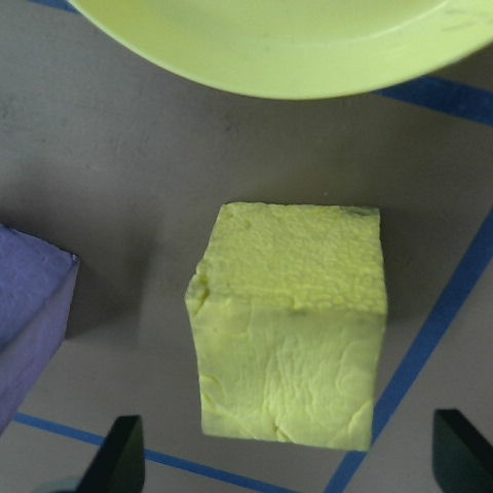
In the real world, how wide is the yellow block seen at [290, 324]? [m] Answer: 0.056 meters or so.
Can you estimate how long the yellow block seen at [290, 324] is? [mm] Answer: I'd say 84 millimeters.
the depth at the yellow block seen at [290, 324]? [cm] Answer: Looks like 13.6 centimeters.
